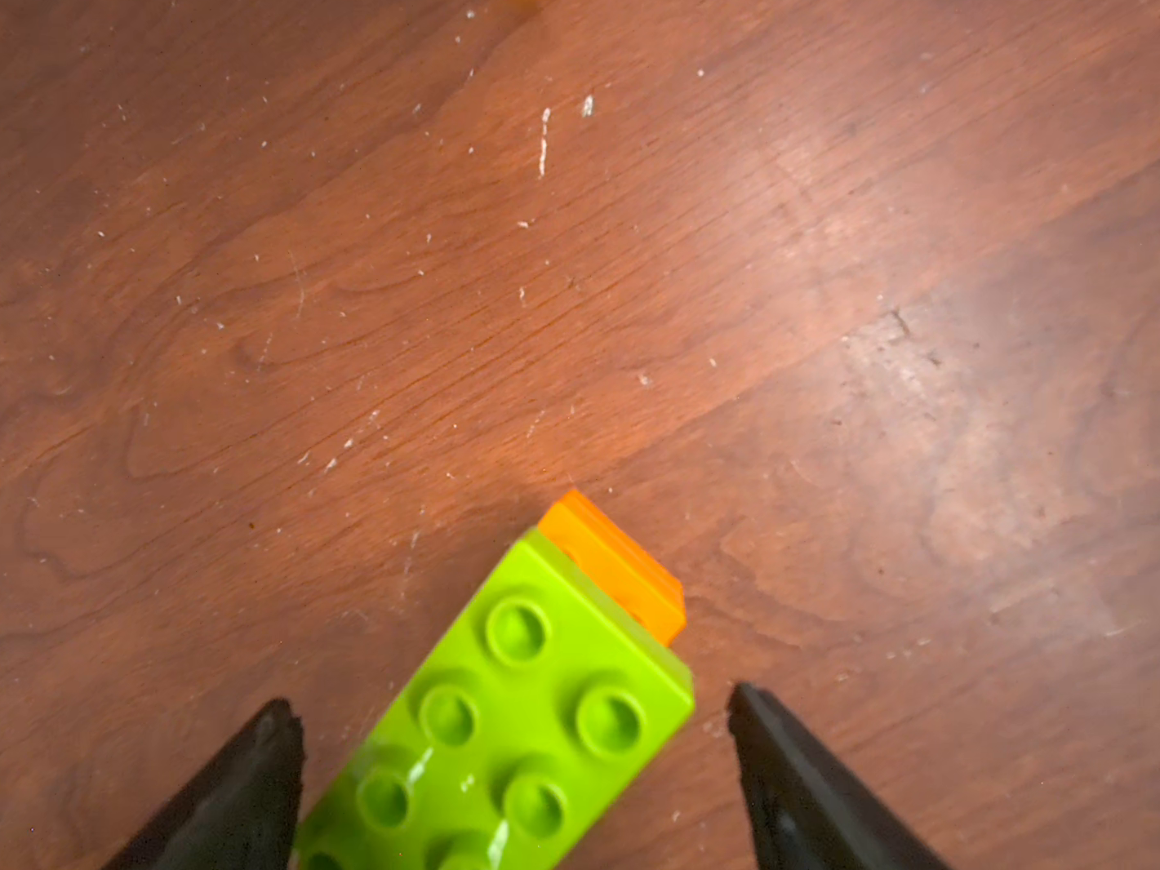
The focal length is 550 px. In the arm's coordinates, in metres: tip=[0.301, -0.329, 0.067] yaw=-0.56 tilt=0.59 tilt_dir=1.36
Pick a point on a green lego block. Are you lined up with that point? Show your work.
Green lego block: pixel (517, 729)
Going straight down, the gripper lands at: (526, 711)
Offset right in the image ≈ 0.003 m
Offset up in the image ≈ 0.005 m, ignoring height (the point only appears below the landing spot because of the viewpoint)
Image right, in the arm's axes = (cos(yaw), sin(yaw)) = (cos(-0.56), sin(-0.56)) = (0.847, -0.531)
Image up, in the arm's axes = (-sin(yaw), cos(yaw)) = (0.531, 0.847)
Move = offset right × image right + offset up × image up = 0.003 × (0.847, -0.531) + 0.005 × (0.531, 0.847) = (0.005, 0.003) m
Target = tip + move = (0.301, -0.329) + (0.005, 0.003) = (0.306, -0.326) m
Distance to move = √(0.005² + 0.003²) = 0.006 m
Lined up (within 0.02 m)? 0.006 < 0.02, so yes
